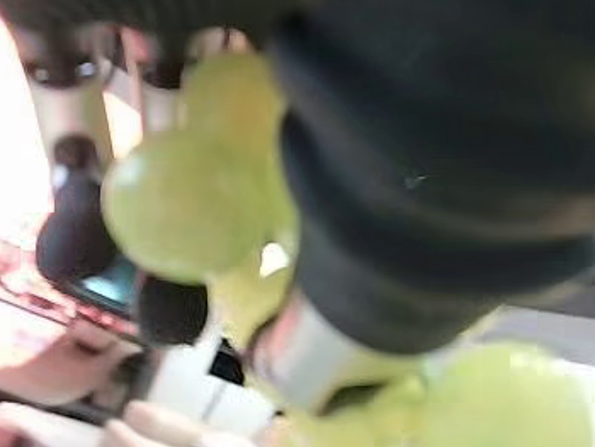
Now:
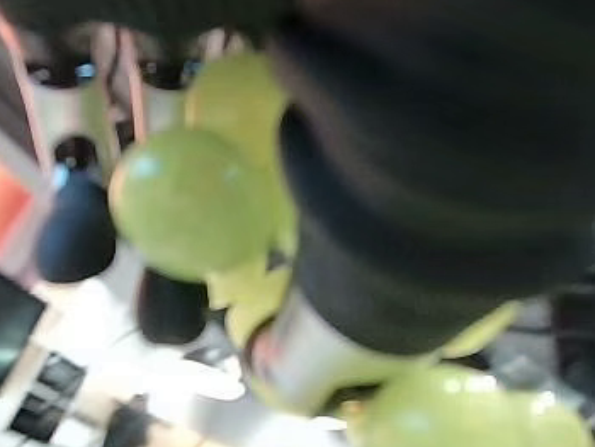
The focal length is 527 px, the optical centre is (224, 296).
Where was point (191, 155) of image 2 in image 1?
moved
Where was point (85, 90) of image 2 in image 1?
on the gripper
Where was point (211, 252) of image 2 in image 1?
moved
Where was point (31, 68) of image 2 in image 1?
on the gripper
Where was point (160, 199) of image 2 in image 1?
moved
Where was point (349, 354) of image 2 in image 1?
on the gripper
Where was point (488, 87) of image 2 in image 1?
on the gripper
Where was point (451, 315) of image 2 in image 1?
on the gripper
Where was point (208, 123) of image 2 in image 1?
moved
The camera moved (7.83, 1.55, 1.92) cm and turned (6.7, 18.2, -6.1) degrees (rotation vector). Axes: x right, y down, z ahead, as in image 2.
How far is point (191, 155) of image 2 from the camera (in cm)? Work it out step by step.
In image 1: it moved, so can't triangulate
Estimated depth: about 9.9 cm
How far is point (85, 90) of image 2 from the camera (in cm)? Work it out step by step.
In image 1: it moves with the camera, so can't triangulate
Estimated depth: about 10.2 cm
